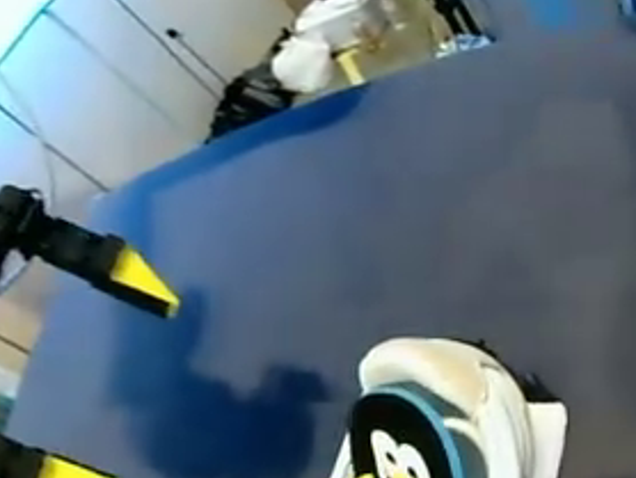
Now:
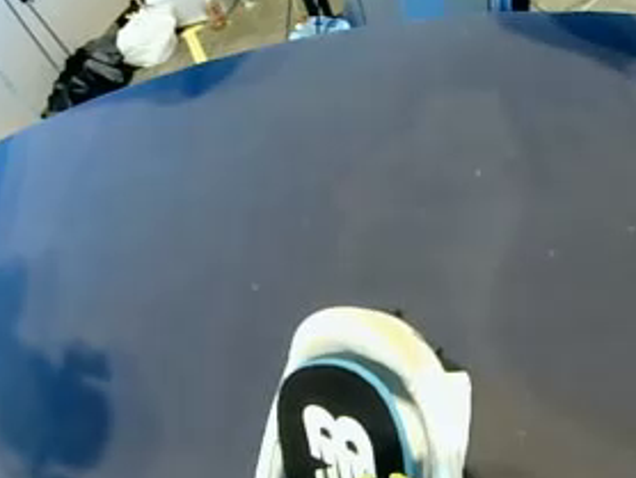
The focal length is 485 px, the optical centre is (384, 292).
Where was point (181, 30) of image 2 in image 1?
[336, 55]
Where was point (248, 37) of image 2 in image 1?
[401, 58]
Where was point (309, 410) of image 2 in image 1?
[376, 435]
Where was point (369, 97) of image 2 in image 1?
[488, 115]
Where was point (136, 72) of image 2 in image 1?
[294, 97]
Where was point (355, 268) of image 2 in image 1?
[469, 289]
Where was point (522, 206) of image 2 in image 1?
out of view
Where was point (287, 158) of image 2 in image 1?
[410, 182]
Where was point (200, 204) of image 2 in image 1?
[330, 228]
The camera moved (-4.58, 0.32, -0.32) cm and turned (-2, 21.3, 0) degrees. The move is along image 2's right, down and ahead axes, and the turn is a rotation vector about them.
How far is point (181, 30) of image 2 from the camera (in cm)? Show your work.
In image 1: (336, 55)
Lens distortion: too large to triangulate
Depth by eye ≈ 202.4 cm
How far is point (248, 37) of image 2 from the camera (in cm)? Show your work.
In image 1: (401, 58)
Lens distortion: too large to triangulate
Depth by eye ≈ 186.1 cm
